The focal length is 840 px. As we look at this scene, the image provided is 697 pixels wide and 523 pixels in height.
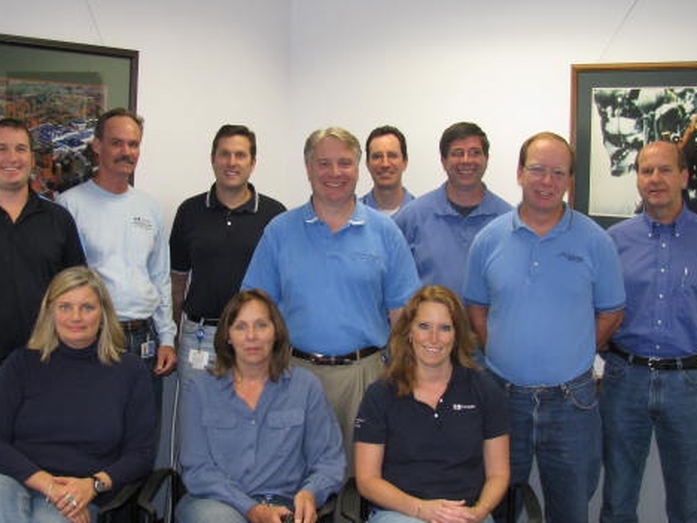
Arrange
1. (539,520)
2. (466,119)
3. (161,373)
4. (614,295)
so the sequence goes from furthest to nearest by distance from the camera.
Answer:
(466,119) > (161,373) > (614,295) > (539,520)

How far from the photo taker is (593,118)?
3669mm

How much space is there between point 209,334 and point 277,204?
0.66 m

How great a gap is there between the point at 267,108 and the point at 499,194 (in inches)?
53.6

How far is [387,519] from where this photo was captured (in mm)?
2488

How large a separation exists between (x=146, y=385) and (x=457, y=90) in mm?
2194

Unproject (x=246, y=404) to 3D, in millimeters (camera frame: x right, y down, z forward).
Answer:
(-323, 452, 2632)

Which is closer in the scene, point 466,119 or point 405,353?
point 405,353

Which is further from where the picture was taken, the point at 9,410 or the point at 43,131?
the point at 43,131

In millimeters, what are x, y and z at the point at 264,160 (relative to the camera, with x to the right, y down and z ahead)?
(-456, -548, 4504)

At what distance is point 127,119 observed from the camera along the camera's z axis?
325cm

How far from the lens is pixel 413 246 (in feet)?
11.3

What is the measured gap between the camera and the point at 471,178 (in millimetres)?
3365

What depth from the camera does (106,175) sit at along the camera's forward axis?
3.25 m

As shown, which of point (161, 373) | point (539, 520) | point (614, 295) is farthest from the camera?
point (161, 373)

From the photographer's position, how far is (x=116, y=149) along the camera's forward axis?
3.20 m

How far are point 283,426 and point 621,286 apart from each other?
4.02 ft

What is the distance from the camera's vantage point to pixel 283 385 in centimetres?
267

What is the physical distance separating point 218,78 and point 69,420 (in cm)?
216

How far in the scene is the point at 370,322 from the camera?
9.38 ft

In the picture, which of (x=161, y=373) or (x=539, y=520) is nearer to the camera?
(x=539, y=520)

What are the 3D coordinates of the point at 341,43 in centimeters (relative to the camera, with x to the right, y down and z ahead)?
(-4, -115, 443)

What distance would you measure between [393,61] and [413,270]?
1674 millimetres
